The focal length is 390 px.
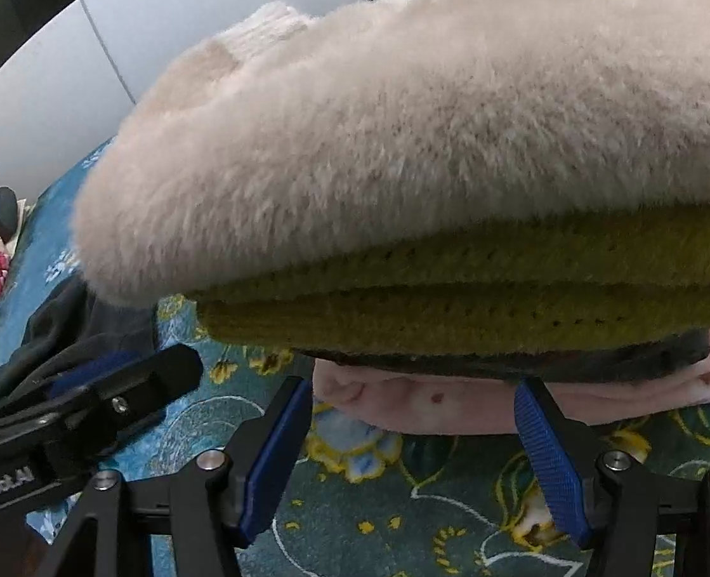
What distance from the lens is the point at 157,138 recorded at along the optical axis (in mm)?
130

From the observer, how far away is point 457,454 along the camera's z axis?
0.253 metres

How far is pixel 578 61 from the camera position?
0.206 ft

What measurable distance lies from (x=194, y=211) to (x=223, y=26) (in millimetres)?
1516

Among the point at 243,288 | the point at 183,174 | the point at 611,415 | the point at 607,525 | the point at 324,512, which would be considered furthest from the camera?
the point at 324,512

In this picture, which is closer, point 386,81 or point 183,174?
point 386,81

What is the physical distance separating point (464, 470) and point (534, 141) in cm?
23.9

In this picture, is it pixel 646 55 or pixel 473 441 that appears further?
pixel 473 441

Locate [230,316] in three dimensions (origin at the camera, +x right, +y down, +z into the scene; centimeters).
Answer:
(-5.5, 1.2, 16.6)

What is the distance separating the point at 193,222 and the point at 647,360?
236 mm

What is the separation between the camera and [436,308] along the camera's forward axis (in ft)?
0.433

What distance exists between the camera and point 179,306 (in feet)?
1.457

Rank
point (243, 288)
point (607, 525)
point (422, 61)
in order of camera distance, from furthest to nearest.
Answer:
1. point (243, 288)
2. point (422, 61)
3. point (607, 525)

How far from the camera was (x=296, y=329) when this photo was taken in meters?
0.156

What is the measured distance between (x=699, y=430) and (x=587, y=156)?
266mm

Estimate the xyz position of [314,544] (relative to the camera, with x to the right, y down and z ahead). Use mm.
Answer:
(-37, 191, 245)

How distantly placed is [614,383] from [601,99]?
0.697 feet

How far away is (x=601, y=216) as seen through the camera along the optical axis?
3.47 inches

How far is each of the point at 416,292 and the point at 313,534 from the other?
22.4 centimetres

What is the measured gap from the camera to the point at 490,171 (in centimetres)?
7.6

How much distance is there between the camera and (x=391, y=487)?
10.03 inches

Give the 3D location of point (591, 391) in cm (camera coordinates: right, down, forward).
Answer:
(15.3, 7.0, 21.7)

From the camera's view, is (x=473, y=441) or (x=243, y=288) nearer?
(x=243, y=288)
